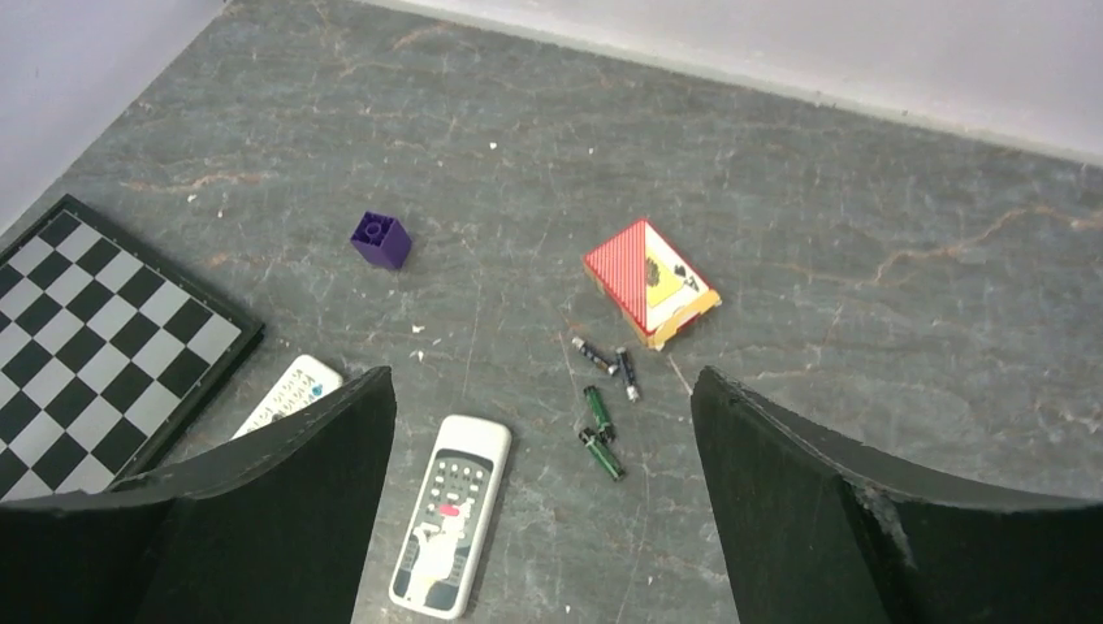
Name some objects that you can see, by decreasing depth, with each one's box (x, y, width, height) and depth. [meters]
1. black and white chessboard: [0, 196, 261, 304], 0.489 m
2. purple block: [350, 212, 62, 58], 0.480 m
3. red and yellow box: [583, 218, 139, 132], 0.441 m
4. green battery: [579, 428, 47, 53], 0.410 m
5. green battery: [583, 385, 32, 58], 0.408 m
6. white remote control: [389, 415, 122, 205], 0.377 m

